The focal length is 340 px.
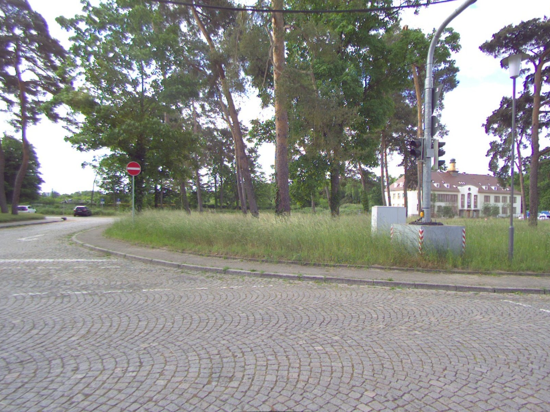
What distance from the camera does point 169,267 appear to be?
29.7 ft

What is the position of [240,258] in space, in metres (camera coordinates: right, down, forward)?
(-1.01, 1.47, 9.87)

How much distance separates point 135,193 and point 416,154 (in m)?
16.1

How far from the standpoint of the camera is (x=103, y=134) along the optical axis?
15.9 meters

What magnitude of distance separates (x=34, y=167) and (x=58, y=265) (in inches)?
3465

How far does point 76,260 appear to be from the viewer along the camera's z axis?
381 inches

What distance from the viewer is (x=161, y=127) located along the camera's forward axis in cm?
1678

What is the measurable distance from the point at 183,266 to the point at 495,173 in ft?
236

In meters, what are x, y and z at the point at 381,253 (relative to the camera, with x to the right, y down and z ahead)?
(2.88, 1.24, 9.19)

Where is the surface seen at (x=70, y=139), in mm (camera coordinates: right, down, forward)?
(-10127, -3158, 16824)

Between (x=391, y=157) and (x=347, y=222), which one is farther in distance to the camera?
(x=391, y=157)

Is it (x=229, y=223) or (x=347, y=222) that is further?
(x=229, y=223)

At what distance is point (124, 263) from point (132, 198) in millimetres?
11439

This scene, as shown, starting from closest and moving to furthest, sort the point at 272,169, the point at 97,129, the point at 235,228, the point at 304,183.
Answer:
1. the point at 235,228
2. the point at 272,169
3. the point at 97,129
4. the point at 304,183

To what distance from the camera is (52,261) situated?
9.27m

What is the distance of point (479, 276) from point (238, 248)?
642cm

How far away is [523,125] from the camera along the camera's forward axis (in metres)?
20.2

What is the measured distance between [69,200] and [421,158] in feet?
286

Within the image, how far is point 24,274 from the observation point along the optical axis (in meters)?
7.45

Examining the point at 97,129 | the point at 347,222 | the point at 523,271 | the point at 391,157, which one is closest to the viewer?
the point at 523,271

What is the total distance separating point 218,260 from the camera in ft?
32.1

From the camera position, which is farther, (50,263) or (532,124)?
(532,124)

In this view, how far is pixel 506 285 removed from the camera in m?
7.08
